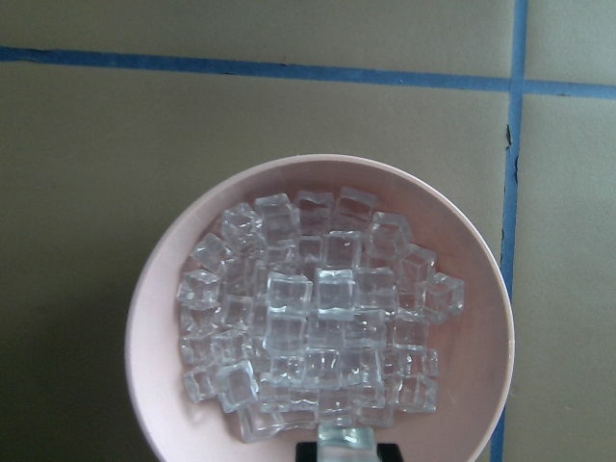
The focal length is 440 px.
distance pixel (429,89) and pixel (522,121)
In centimetres, please.
7.5 cm.
distance pixel (218,121) and pixel (319,371)
In centimetres, please.
18.3 cm.
distance pixel (226,140) and pixel (170,181)
In centimetres, please.
4.9 cm.
